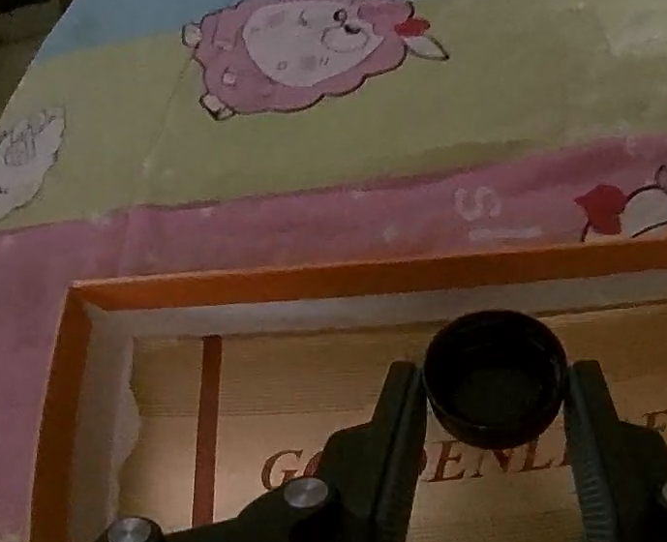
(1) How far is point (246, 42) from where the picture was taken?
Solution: 279 millimetres
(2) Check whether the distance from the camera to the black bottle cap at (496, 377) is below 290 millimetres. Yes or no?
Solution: Yes
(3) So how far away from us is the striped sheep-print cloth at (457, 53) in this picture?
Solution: 249 millimetres
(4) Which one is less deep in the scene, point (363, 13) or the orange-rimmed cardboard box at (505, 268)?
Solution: The orange-rimmed cardboard box at (505, 268)
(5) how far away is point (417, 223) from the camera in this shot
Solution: 199 millimetres
